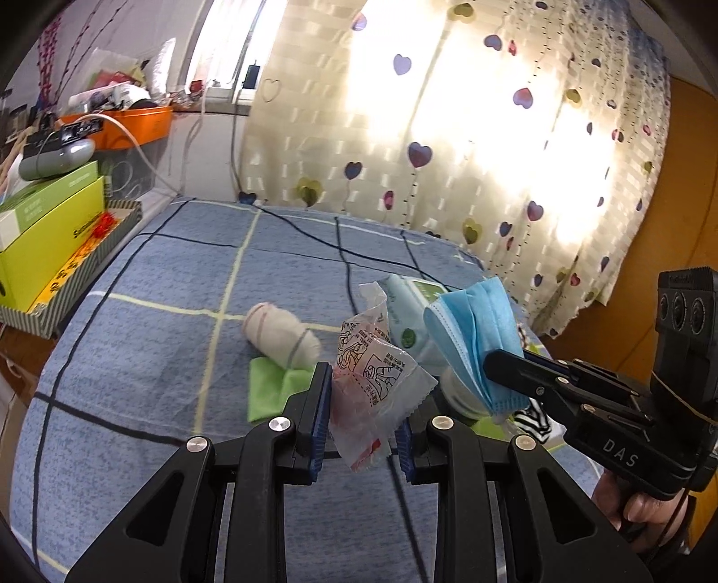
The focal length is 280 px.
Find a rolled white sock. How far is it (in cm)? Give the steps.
Position in the image: (281, 332)
Edges: (266, 356), (297, 317)
Size in the image = √((297 - 266)² + (356 - 317)²) = 50 px
Actual size ≈ 4.9 cm
Depth = focal length × actual size / size in the image = 280 × 4.9 / 50 = 27.4 cm
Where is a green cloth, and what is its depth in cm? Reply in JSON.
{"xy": [273, 388], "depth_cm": 23.1}
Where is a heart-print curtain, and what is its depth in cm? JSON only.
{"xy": [448, 134], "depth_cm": 54.8}
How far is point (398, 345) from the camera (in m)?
0.336
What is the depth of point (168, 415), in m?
0.181
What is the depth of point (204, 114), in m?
0.464
